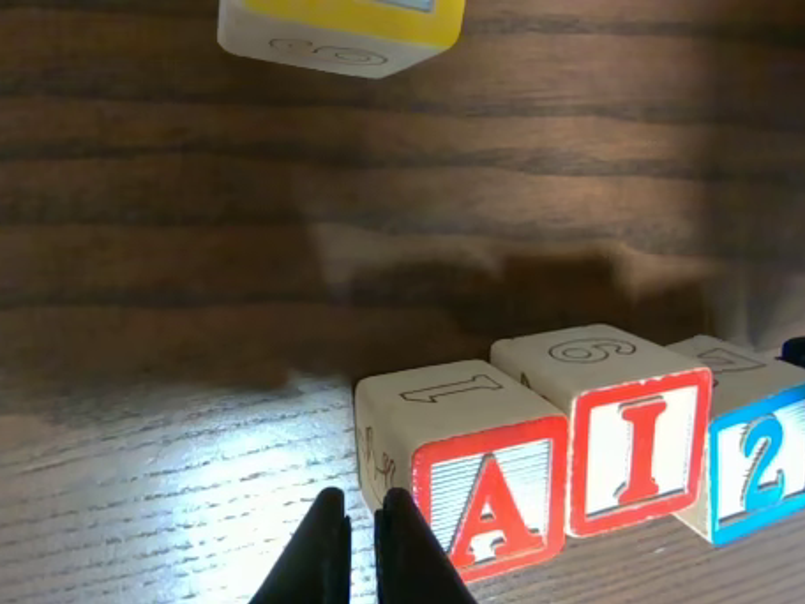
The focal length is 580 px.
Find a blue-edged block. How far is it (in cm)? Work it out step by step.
Pixel: (765, 442)
Opposite edges: (747, 350), (755, 530)
Size in pixels = √((755 - 747)² + (530 - 350)²) = 180 px
Physical size ≈ 3.7 cm
Distance = focal length × physical size / size in pixels = 580 × 3.7 / 180 = 11.9 cm
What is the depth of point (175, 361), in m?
0.106
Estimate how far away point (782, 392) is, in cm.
11.0
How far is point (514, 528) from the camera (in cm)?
9.7
